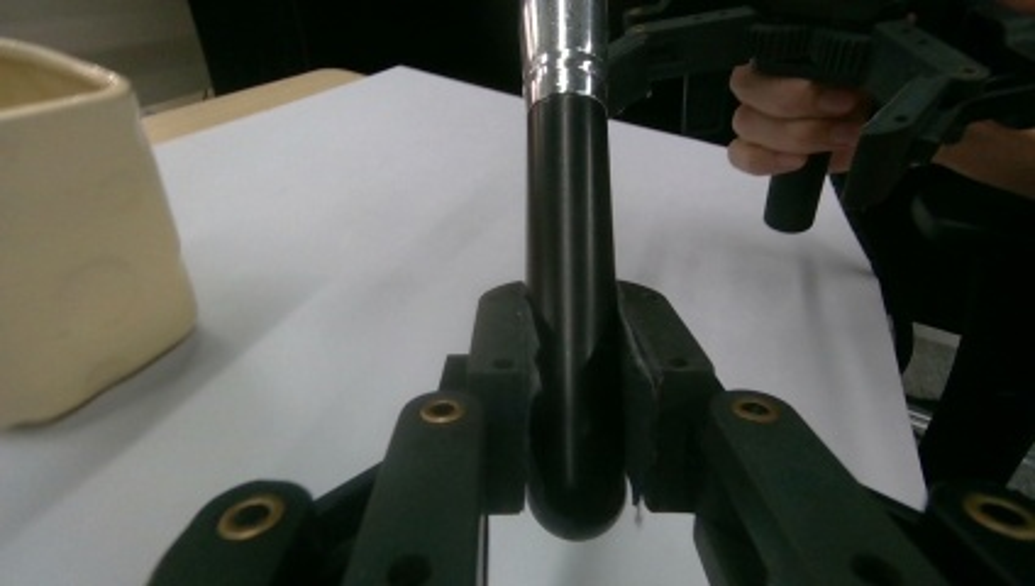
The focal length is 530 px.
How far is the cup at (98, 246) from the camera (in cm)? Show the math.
True size ≈ 11.6 cm
Opposite edges: (98, 67), (98, 391)
Size in pixels = 391 - 67 = 324 px
Distance = focal length · true size / size in pixels = 530 · 11.6 / 324 = 19.0 cm
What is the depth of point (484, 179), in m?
0.402
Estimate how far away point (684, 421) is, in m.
0.071
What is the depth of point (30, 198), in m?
0.154
